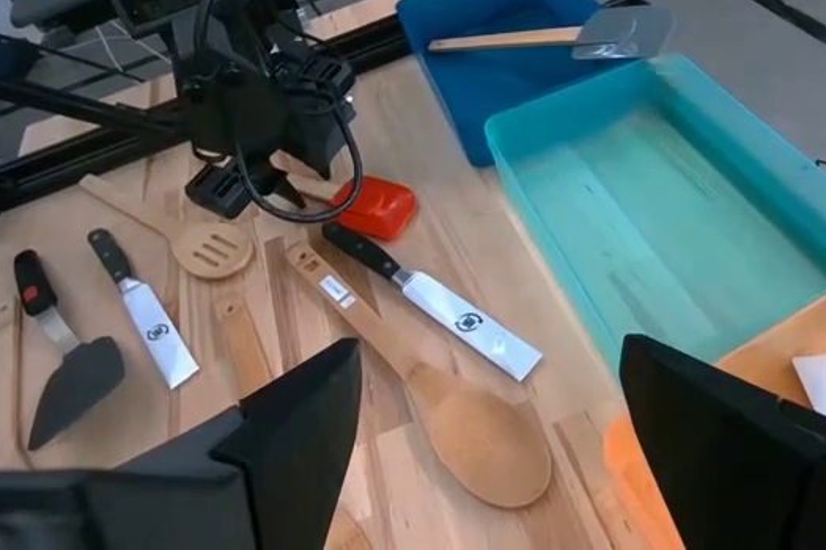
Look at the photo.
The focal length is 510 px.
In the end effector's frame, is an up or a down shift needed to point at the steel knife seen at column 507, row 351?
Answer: down
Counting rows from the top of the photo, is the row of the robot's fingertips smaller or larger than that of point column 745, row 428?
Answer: smaller
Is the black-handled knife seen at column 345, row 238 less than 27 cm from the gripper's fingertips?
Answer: no
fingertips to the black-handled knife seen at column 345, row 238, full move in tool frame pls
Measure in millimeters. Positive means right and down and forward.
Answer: (-109, 80, 347)
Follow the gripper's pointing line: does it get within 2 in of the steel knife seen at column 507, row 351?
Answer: no
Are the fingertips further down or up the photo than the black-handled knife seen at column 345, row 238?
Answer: down
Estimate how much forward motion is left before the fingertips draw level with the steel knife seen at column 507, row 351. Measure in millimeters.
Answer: 237
